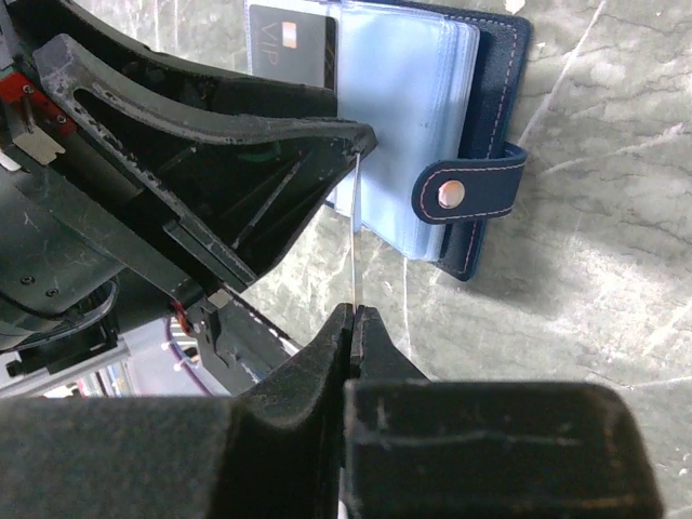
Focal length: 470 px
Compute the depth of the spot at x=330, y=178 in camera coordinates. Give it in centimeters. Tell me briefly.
The spot at x=330, y=178 has a depth from the camera of 19.4cm.
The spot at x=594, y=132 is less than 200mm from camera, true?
yep
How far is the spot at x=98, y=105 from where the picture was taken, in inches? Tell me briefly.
The range from the camera to the spot at x=98, y=105 is 5.0in.
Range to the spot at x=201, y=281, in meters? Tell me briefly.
Along the camera's viewing axis, the spot at x=201, y=281 is 0.176m out.
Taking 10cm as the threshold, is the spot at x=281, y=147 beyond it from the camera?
yep
